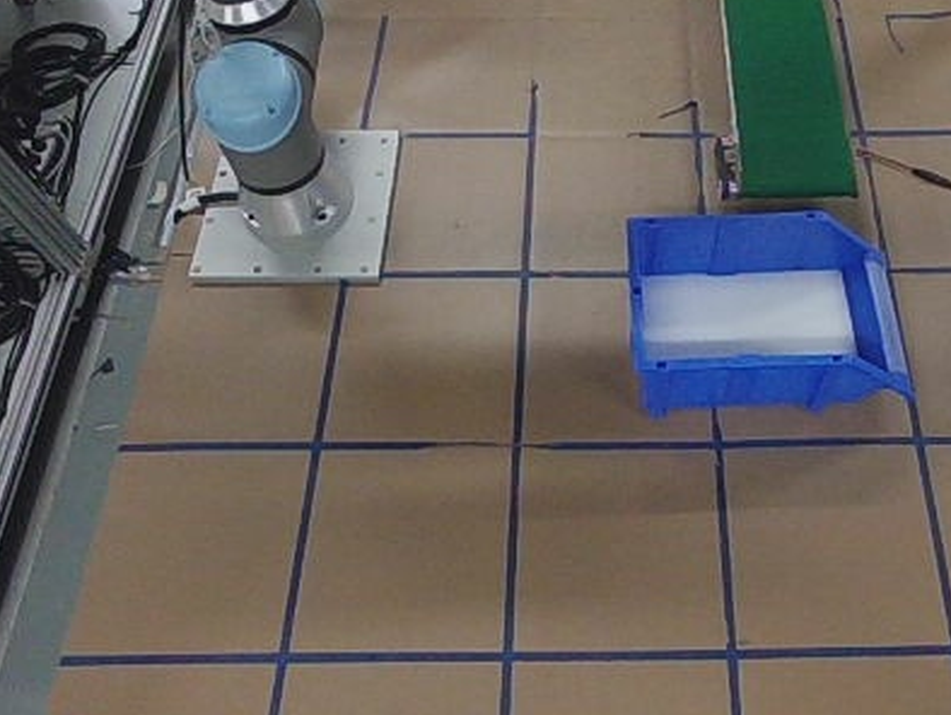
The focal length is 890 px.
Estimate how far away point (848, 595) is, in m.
0.974
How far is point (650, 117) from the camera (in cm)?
131.4
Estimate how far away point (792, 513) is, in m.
1.022
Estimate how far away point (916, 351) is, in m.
1.117
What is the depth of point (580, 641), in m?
0.953
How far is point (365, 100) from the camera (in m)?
1.335
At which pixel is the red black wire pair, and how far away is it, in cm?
(928, 177), 125.4 cm
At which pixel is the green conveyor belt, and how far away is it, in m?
(788, 100), 1.236 m
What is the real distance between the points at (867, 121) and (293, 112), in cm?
79.4
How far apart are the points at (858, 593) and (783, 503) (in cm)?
12.4
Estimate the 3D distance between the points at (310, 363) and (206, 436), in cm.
14.6
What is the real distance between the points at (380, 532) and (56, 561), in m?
1.180
